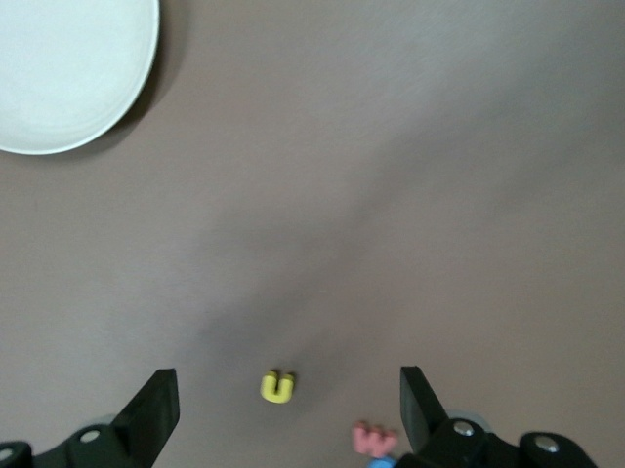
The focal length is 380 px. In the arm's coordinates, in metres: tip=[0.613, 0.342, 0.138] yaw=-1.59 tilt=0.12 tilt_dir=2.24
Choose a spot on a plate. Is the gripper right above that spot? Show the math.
Plate: at (76, 58)
Going straight down, the gripper lands at: (316, 275)
Gap right in the image ≈ -0.173 m
Gap up in the image ≈ 0.168 m
Image right, in the arm's axes = (cos(yaw), sin(yaw)) = (cos(-1.59), sin(-1.59)) = (-0.019, -1.000)
Image up, in the arm's axes = (-sin(yaw), cos(yaw)) = (1.000, -0.019)
Move = gap right × image right + gap up × image up = -0.173 × (-0.019, -1.000) + 0.168 × (1.000, -0.019) = (0.171, 0.170) m
New position = tip + move = (0.613, 0.342) + (0.171, 0.170) = (0.784, 0.512) m
Length of the move = √(0.171² + 0.170²) = 0.241 m
Lined up (within 0.02 m)? 0.241 ≥ 0.02, so no
